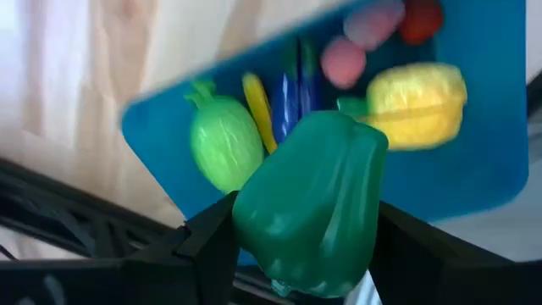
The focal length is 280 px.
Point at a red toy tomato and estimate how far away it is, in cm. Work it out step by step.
Pixel: (422, 22)
Endpoints: (401, 22), (443, 22)
Size in the image = 443 − 401 = 42 px
True size ≈ 2.4 cm
Depth = focal length × true size / size in the image = 280 × 2.4 / 42 = 16.0 cm
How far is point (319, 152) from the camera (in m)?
0.087
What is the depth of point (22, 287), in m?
0.036
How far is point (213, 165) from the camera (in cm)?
19.3
